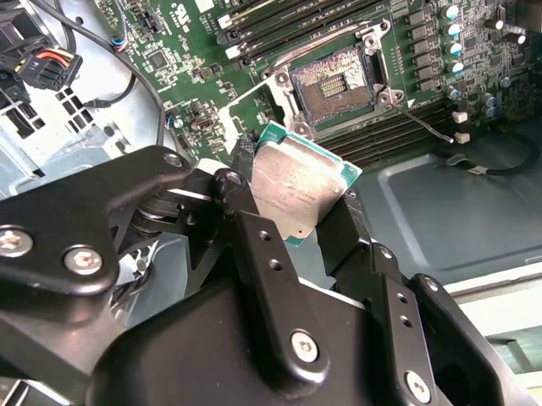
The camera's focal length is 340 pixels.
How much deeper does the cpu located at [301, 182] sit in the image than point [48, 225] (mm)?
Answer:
About 74 millimetres
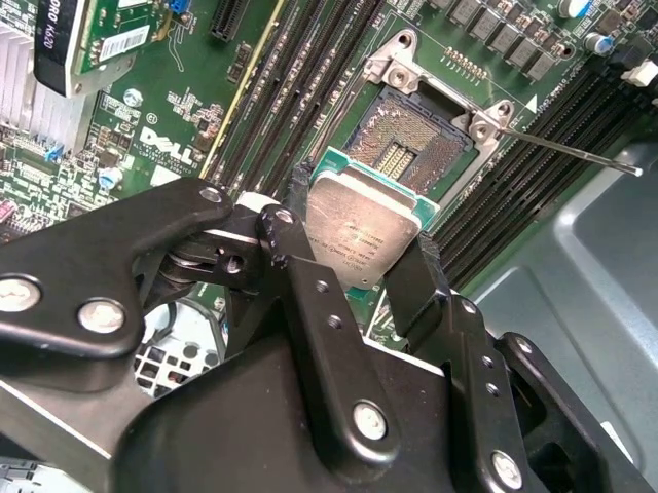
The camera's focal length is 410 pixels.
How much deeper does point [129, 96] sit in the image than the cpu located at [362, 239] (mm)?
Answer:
About 36 millimetres
